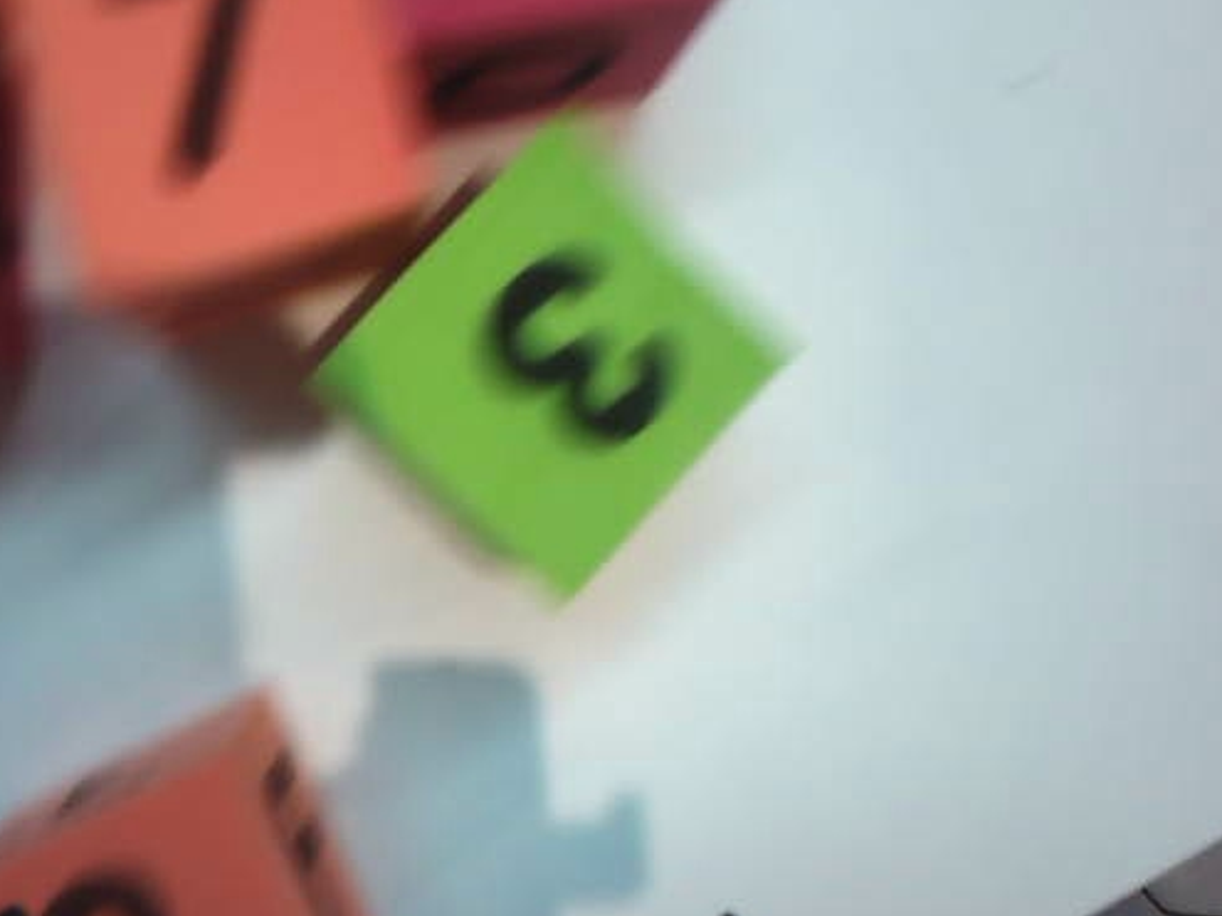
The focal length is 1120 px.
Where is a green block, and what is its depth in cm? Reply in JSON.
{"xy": [546, 366], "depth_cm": 16.2}
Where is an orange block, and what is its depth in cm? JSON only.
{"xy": [223, 119], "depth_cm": 15.6}
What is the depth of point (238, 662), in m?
0.212
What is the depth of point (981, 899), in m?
0.223
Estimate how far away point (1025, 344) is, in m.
0.218
